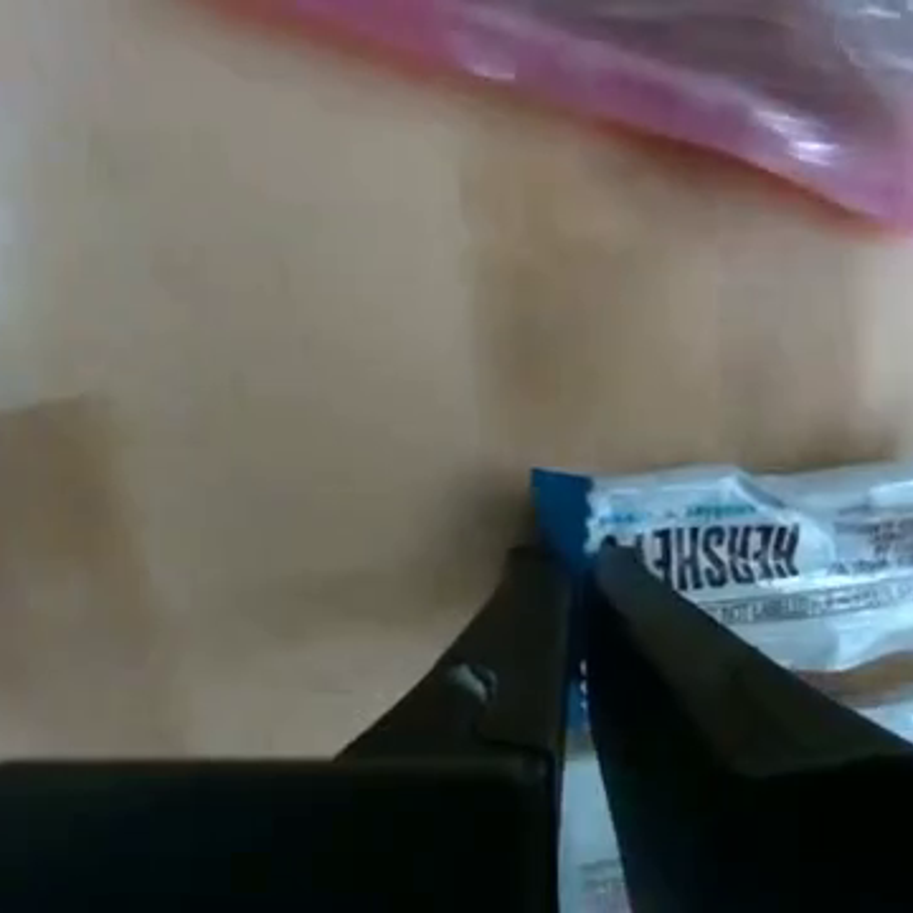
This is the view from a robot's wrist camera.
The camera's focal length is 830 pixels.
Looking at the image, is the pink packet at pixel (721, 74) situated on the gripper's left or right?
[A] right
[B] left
A
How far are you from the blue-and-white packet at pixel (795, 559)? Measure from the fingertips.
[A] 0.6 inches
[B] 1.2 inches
B
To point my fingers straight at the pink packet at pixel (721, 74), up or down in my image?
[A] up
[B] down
A
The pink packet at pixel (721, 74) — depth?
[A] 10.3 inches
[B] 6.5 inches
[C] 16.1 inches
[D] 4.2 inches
D
